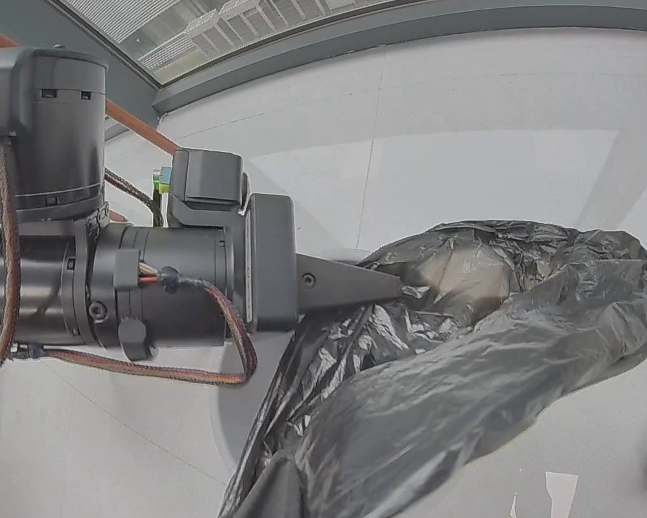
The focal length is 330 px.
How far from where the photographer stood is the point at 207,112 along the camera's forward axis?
2.876 ft

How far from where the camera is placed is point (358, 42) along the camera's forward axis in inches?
26.29

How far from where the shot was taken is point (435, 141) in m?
0.527

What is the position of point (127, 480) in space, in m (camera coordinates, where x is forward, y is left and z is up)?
(0.595, 0.457, -0.512)

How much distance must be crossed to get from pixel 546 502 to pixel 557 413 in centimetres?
11.5

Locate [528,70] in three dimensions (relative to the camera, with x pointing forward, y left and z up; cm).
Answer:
(49.1, -36.4, 33.6)

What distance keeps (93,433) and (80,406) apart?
0.114 meters

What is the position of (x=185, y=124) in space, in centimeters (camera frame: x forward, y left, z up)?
(91.3, 41.1, 40.9)

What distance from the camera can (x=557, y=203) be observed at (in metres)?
0.411

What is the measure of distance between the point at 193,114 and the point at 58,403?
1.015 meters

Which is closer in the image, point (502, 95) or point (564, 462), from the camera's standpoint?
point (564, 462)

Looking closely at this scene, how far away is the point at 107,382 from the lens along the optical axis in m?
0.722

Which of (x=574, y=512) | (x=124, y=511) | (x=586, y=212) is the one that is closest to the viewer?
(x=574, y=512)

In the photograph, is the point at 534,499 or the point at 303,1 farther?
the point at 303,1

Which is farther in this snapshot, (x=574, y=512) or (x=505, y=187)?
(x=505, y=187)

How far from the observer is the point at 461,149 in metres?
0.503

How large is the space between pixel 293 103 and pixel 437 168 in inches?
15.24

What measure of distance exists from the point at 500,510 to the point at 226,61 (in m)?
1.139

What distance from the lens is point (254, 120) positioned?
2.496ft

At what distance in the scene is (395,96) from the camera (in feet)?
1.958

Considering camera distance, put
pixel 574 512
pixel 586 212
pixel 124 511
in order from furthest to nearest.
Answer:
pixel 124 511
pixel 586 212
pixel 574 512

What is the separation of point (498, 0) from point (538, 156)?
0.358 meters

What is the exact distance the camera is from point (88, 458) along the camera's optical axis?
681mm
